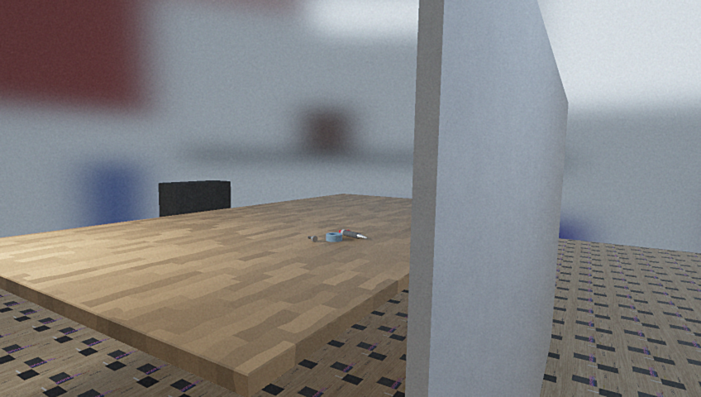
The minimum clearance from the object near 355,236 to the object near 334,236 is 0.038 meters.
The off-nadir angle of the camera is 84°.
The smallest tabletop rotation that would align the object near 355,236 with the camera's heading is 42°.
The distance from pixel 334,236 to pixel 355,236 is 0.078 meters.
